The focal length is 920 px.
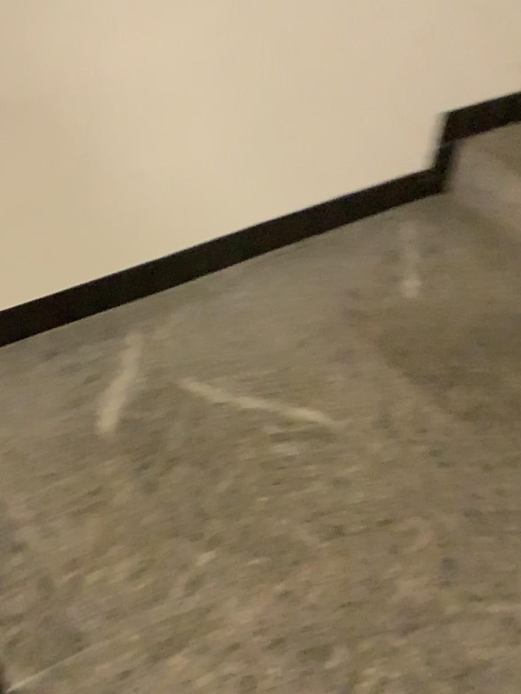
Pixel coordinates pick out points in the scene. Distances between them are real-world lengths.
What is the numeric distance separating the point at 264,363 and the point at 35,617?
716 millimetres

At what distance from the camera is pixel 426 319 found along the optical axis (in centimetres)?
209

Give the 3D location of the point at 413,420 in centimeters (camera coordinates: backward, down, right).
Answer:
(-185, 14, 30)

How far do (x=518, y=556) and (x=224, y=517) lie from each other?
1.67 feet

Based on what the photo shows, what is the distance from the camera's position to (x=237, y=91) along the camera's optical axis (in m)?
1.86

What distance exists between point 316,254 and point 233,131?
43cm

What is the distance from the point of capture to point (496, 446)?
5.97 ft

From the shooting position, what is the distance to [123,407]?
181cm

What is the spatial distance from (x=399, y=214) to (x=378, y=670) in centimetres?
126

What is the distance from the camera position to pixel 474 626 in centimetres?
153

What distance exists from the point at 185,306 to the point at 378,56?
70 cm

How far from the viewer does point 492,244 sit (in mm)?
2336

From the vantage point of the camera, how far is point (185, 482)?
1.69 m

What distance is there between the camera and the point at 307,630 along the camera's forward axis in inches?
58.8

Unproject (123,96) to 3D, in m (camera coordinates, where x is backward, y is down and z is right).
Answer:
(-1.71, -0.47, -0.26)

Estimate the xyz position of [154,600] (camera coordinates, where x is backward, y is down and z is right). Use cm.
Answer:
(-151, 41, -17)

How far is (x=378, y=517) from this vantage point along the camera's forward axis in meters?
1.67
